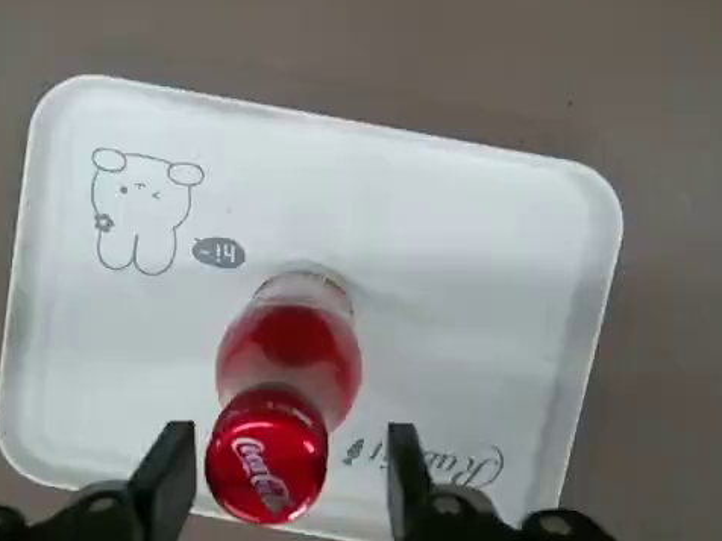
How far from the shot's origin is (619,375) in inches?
13.01

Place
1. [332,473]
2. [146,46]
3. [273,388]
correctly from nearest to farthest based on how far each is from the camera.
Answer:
[273,388] → [146,46] → [332,473]

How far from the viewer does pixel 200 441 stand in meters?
0.322

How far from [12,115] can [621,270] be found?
0.334 meters

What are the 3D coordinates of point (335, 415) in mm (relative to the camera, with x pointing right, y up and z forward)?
(-8, -43, 175)

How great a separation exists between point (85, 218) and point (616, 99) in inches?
11.26

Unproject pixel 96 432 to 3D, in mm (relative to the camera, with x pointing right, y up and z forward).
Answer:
(-147, -90, 319)

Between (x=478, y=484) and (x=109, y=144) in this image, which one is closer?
(x=109, y=144)

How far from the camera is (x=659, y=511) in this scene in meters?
0.342

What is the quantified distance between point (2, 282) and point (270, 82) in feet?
0.596

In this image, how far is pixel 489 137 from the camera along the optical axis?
0.310m

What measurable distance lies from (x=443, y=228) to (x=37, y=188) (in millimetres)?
216

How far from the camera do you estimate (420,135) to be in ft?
1.005

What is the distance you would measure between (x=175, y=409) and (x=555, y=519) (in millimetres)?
258

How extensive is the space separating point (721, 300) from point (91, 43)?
0.361 metres

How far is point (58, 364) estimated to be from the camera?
12.33 inches

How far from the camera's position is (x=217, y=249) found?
309 millimetres

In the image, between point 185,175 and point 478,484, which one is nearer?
point 185,175

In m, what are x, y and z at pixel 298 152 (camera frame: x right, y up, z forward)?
(-0.033, 0.062, 0.305)

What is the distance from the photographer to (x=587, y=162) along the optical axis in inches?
12.40

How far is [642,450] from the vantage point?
0.337 m

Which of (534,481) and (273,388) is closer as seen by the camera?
(273,388)

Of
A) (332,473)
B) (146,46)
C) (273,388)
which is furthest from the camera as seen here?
(332,473)
